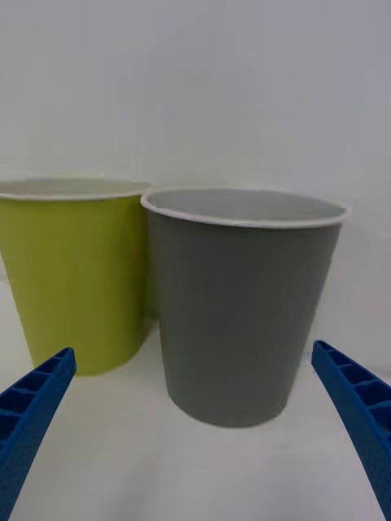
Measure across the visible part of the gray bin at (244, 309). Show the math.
Real size ≈ 27.6 cm
Opposite edges: (244, 190), (244, 427)
Size in the image = 427 − 190 = 237 px
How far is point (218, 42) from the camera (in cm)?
36.2
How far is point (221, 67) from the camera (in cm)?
37.0
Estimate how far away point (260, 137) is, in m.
0.38
